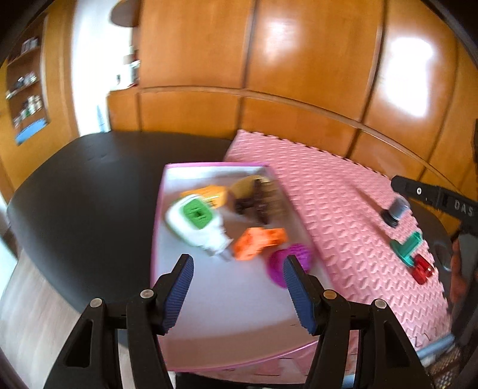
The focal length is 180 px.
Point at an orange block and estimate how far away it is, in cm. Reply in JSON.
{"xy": [257, 239], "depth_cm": 20.2}
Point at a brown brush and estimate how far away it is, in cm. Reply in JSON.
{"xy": [257, 200], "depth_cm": 23.1}
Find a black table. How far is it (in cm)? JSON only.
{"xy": [84, 194], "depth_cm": 31.4}
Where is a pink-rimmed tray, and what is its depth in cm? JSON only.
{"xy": [158, 224], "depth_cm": 20.8}
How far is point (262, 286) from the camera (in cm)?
19.7
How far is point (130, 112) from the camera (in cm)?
55.5
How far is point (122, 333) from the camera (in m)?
0.145
